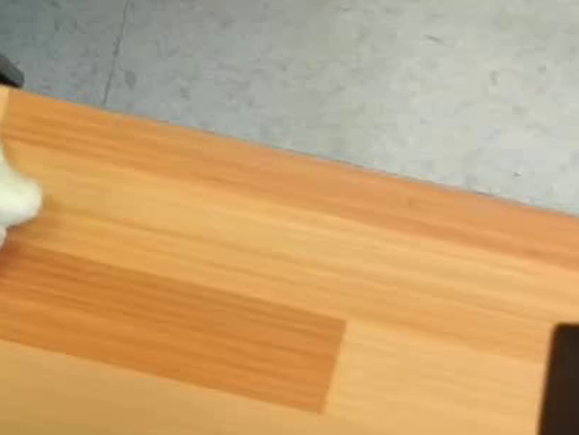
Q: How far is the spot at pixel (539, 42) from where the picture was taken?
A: Estimated at 99.2 cm.
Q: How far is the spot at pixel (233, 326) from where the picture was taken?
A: Estimated at 34.3 cm.
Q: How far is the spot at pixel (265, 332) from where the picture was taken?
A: Estimated at 34.5 cm.
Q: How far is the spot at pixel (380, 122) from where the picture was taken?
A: Estimated at 97.3 cm.
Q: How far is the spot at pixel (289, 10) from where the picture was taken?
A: Estimated at 95.4 cm.
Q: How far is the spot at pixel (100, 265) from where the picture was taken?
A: Estimated at 33.5 cm.
